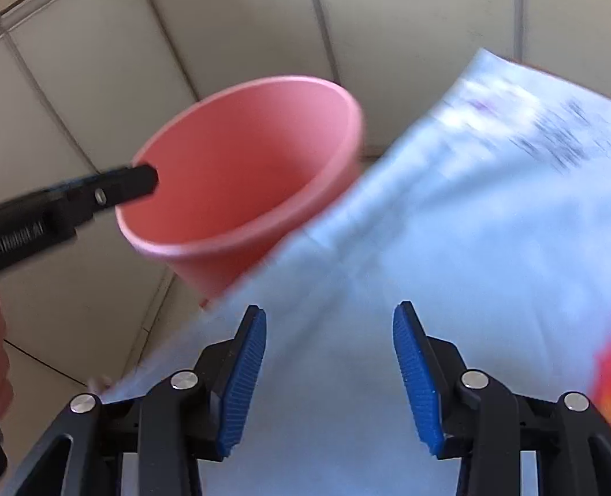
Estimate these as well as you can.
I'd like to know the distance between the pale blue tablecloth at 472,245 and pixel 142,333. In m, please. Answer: 0.745
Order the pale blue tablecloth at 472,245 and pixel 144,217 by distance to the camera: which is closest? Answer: pale blue tablecloth at 472,245
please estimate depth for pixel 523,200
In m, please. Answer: 0.186
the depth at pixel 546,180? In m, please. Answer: 0.187
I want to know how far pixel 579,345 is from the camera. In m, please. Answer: 0.132
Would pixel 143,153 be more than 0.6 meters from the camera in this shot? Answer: no
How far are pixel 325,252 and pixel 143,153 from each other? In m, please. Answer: 0.232
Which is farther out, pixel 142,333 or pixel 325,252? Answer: pixel 142,333
